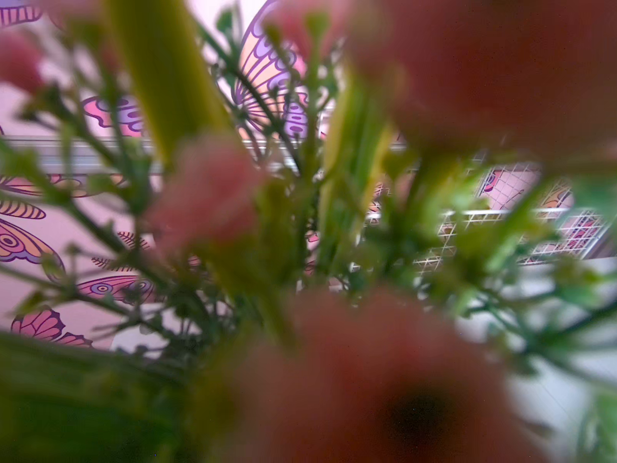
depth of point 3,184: 30.1 centimetres.
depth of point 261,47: 28.3 centimetres.
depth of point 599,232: 56.8 centimetres.
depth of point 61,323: 41.7 centimetres.
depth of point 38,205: 32.2 centimetres.
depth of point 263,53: 28.6 centimetres.
